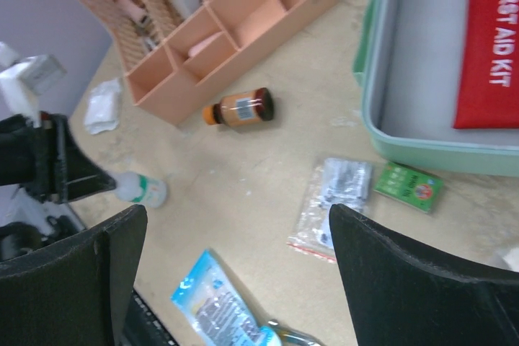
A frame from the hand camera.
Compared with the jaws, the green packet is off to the right.
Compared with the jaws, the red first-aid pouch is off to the right.
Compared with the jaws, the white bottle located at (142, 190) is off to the left.
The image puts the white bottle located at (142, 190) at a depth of 18.2 inches.
